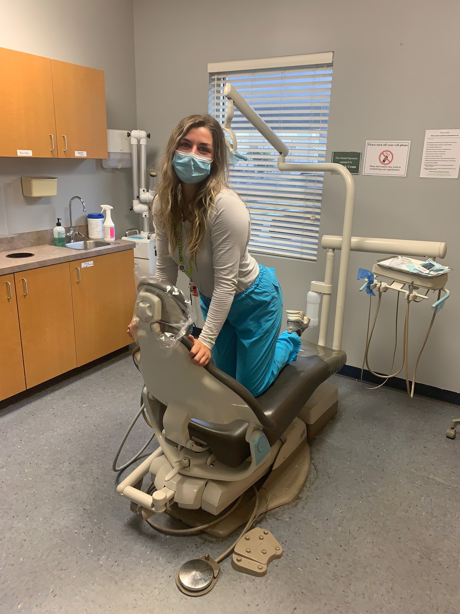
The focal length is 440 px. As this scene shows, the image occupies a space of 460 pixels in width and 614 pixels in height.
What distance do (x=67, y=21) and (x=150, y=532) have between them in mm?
3044

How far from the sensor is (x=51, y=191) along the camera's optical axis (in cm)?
284

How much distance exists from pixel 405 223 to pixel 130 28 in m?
2.49

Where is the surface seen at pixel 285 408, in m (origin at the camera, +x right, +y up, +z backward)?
(0.21, -0.38, -1.66)

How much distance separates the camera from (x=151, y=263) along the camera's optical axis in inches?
133

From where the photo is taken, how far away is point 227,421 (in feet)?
4.72

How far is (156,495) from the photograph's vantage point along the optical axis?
1.51m

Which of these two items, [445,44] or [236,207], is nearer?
[236,207]

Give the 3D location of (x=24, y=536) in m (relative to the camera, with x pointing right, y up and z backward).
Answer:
(-0.77, -0.86, -1.65)

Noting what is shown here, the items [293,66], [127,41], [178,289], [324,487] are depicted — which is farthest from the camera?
[127,41]

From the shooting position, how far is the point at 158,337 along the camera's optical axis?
1348 millimetres

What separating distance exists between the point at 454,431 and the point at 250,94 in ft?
8.11

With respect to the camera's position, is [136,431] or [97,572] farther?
[136,431]

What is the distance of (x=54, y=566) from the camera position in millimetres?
1535

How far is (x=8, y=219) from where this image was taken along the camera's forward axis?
8.98 ft

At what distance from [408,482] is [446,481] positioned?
0.18 m

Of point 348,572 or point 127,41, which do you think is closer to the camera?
point 348,572

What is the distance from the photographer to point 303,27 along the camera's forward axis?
8.72ft

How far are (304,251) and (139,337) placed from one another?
191 cm

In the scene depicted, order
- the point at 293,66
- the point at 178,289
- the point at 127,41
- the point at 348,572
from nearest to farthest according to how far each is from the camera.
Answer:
the point at 178,289 < the point at 348,572 < the point at 293,66 < the point at 127,41

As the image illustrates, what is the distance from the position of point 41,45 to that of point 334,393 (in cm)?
276

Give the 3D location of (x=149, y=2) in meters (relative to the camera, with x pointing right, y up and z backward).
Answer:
(-0.59, 2.22, -3.20)

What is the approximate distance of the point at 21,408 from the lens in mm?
2477
